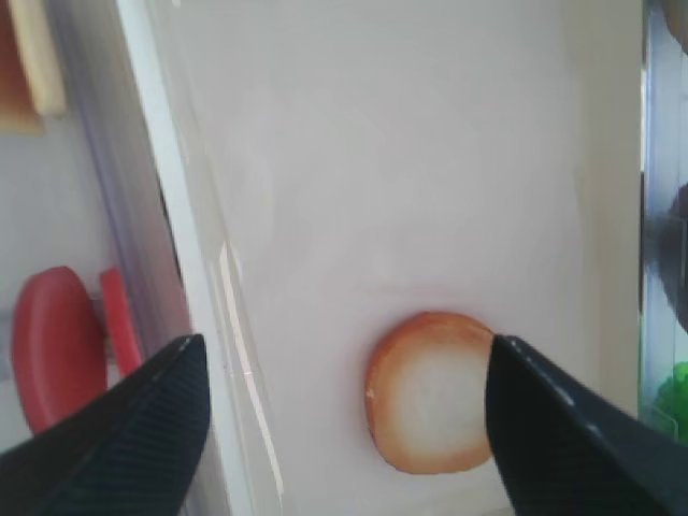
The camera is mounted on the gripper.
1. Check which of the surface at column 284, row 274 and the surface at column 577, row 426 is farther from the camera.
That's the surface at column 284, row 274.
2. Length of the straight line joining the surface at column 492, row 353 and the surface at column 441, row 457?
They're about 23.3 centimeters apart.
3. Could you check which is nearer to the camera, the surface at column 16, row 427 or the surface at column 441, row 457?
That's the surface at column 16, row 427.
4. Is distance camera to the surface at column 492, row 353 smaller than 18 centimeters? Return a boolean.
True
5. distance from camera to the surface at column 305, row 88?
Estimated at 26.5 centimeters.
6. camera to the surface at column 6, row 371 distance pls
Estimated at 26.7 centimeters.
7. How far is the surface at column 284, row 274 away from the surface at column 6, row 371?
Roughly 14.6 centimeters.
8. What's the length of the vector from the surface at column 16, row 427 to the surface at column 305, row 88?
22.9 centimeters
